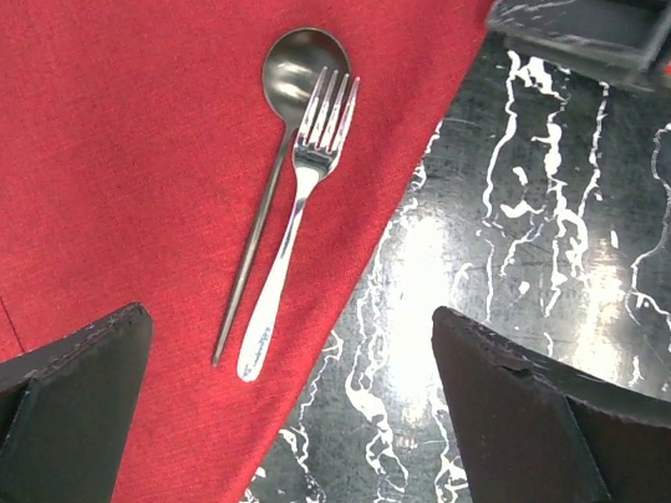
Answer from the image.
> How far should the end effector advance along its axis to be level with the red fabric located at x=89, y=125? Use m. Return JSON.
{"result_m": 0.166}
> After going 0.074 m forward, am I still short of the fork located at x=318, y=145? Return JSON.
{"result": true}
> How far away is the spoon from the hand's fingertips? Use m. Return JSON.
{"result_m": 0.171}
